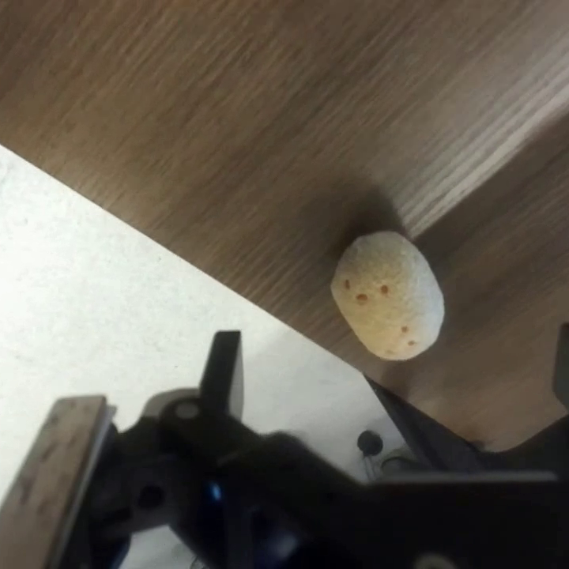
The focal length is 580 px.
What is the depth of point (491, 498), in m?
0.09
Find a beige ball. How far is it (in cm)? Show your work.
Location: (386, 291)
Opposite edges: (347, 322), (430, 269)
Span in the image = sqrt((430 - 347)^2 + (322 - 269)^2) = 98 px
Physical span: about 3.8 cm
Depth = focal length * physical span / span in the image = 580 * 3.8 / 98 = 22.5 cm
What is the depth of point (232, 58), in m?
0.18
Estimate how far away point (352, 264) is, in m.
0.22
